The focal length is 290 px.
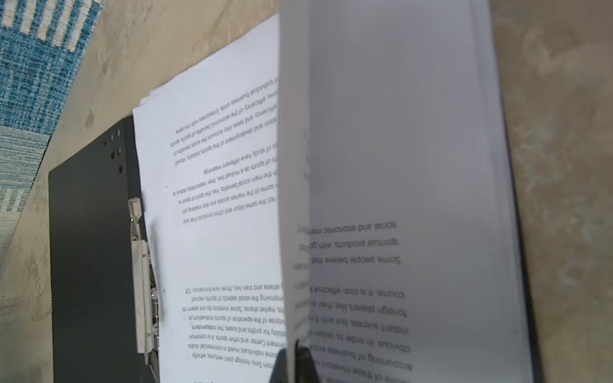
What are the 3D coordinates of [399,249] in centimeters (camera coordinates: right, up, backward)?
(3.8, -2.2, -12.0)

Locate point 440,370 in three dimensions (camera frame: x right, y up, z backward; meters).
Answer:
(0.050, -0.063, -0.109)

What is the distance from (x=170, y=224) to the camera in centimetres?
20.2

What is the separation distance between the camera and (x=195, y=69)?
19.2cm

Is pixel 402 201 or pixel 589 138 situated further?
pixel 402 201

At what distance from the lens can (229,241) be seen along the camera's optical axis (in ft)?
0.559

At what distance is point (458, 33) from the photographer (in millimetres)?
112

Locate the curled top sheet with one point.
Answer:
(294, 128)

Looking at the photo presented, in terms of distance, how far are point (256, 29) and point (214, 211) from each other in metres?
0.102

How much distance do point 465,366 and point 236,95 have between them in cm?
16.4

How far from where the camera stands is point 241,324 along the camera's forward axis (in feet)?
0.534

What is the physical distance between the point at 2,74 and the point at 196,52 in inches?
12.00

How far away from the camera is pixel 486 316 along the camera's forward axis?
0.336 ft

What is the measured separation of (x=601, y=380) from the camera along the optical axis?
0.087 m

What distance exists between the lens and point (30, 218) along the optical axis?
43.1 centimetres

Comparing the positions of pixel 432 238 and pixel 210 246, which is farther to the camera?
pixel 210 246

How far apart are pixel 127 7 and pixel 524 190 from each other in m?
0.324

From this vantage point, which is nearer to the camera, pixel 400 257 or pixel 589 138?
pixel 589 138
